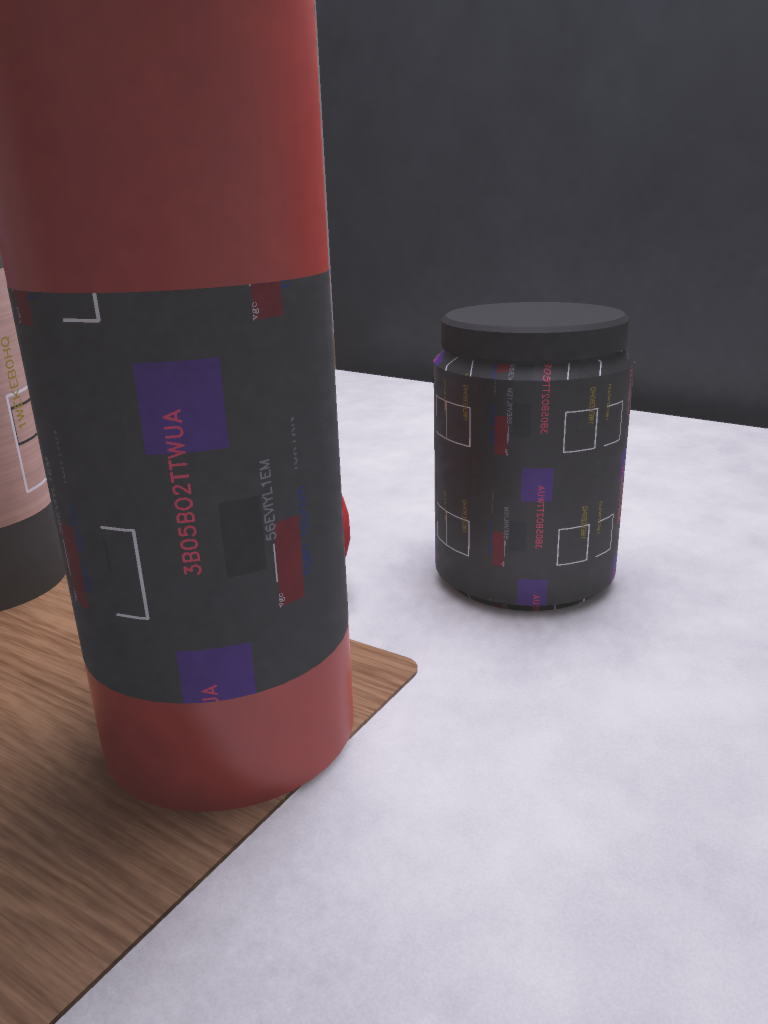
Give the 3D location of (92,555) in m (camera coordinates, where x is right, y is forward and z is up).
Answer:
(-0.080, 0.215, -0.012)

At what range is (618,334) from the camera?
31.8cm

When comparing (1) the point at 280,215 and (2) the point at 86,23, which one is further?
(1) the point at 280,215

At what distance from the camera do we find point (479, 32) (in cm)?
68.5

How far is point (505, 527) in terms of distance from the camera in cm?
33.5

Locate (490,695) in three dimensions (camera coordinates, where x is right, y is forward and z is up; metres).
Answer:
(0.040, 0.295, -0.069)

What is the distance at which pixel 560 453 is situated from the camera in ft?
1.048

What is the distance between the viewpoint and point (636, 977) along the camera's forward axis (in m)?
0.188

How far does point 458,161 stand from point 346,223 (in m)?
0.153

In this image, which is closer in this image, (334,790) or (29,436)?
(334,790)

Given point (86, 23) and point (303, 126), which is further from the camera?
point (303, 126)

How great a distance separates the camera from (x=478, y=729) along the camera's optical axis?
0.907 feet

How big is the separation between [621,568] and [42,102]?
31.5cm

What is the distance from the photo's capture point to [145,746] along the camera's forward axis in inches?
9.28

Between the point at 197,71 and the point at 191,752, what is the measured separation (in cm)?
17.9

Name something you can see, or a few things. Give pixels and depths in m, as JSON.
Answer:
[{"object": "jar", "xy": [530, 451], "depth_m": 0.319}]

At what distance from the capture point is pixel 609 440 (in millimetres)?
327

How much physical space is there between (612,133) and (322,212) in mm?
528
